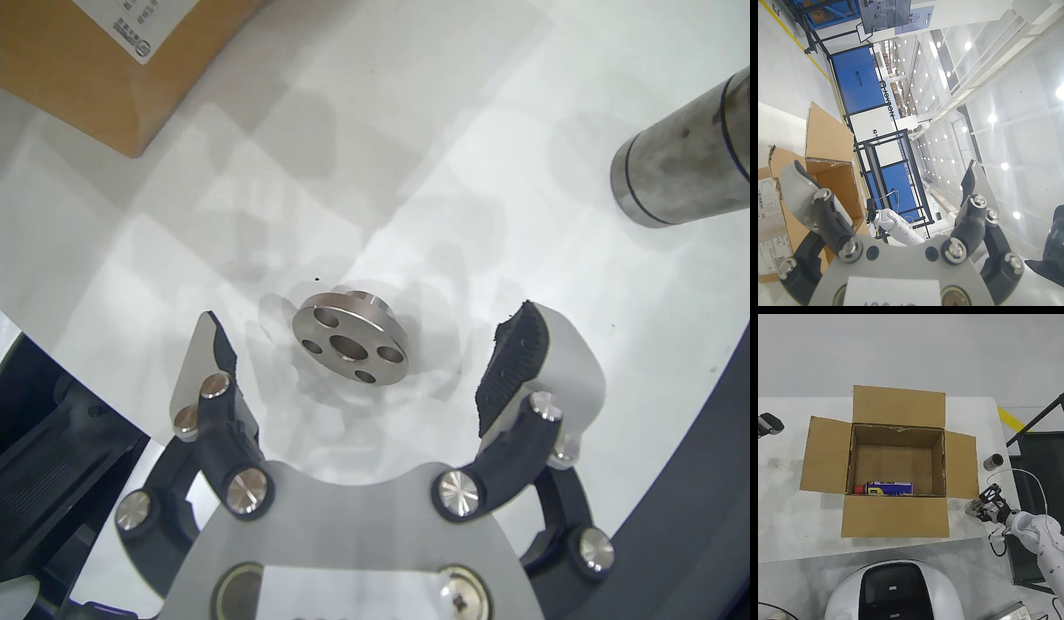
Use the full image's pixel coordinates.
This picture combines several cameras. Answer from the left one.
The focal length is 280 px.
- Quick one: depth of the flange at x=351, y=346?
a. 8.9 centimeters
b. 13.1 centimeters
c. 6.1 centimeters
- b.
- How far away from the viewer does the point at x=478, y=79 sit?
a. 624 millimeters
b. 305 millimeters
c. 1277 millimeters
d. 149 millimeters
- d.
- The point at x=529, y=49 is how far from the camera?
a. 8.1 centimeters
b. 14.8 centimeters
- b.
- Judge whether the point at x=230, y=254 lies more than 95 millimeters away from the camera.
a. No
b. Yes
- b.
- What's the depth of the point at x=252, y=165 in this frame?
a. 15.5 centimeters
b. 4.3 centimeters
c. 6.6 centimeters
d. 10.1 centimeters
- a.
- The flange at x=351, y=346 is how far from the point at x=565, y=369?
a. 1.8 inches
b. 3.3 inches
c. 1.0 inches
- b.
